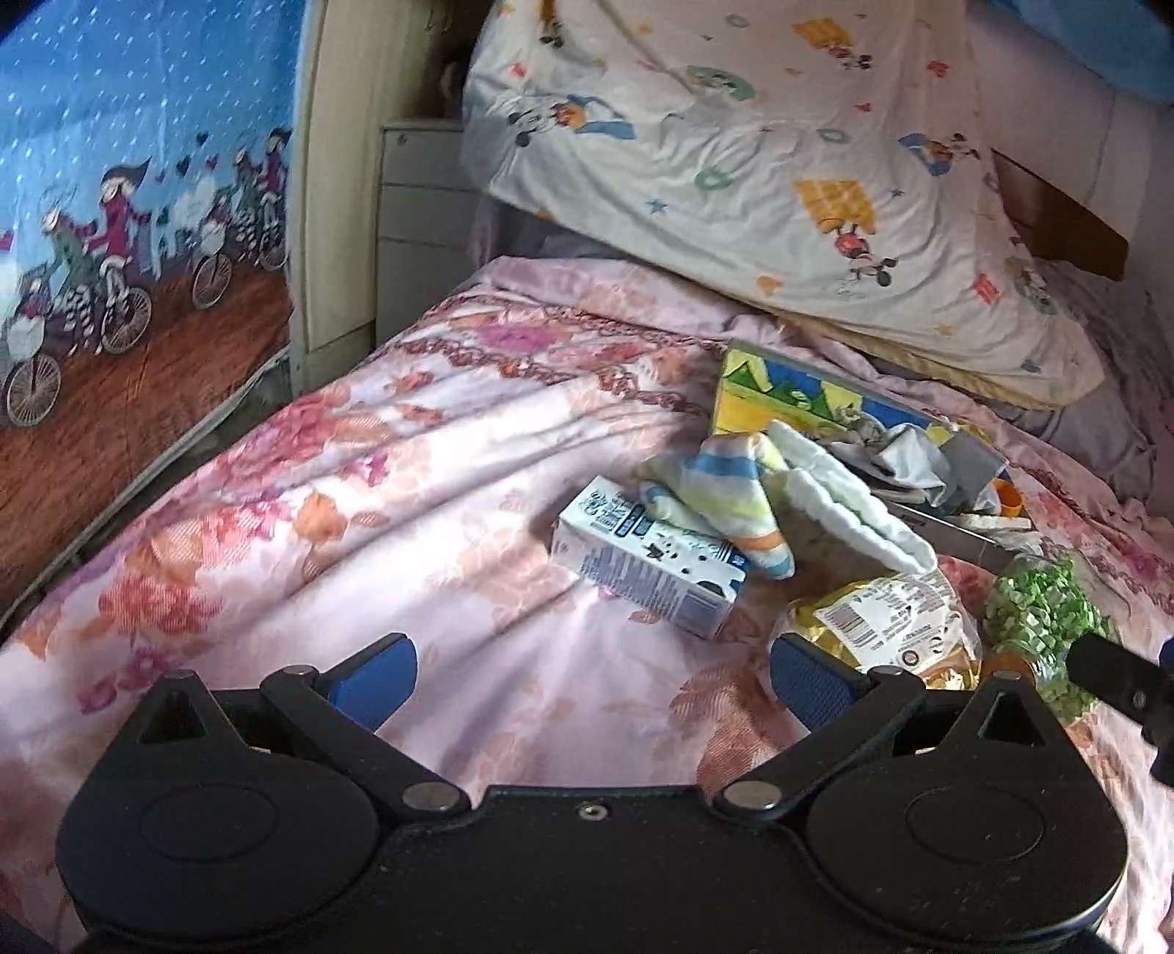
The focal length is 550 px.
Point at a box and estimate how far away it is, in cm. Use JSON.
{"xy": [682, 574], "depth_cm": 30.8}
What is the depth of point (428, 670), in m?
0.258
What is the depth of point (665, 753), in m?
0.246
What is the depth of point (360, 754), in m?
0.067
